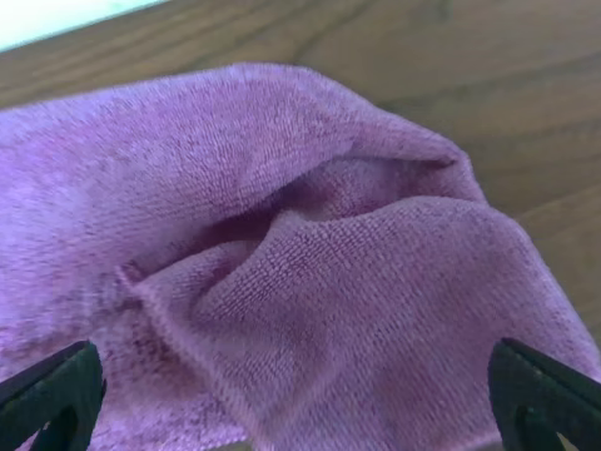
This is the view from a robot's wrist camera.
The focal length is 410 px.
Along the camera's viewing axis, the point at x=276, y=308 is 12 cm out.
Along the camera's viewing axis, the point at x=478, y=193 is 15 cm out.
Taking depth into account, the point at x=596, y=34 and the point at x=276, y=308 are 19 cm apart.
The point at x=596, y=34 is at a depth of 19 cm.
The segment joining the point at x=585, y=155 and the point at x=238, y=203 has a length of 14 cm.
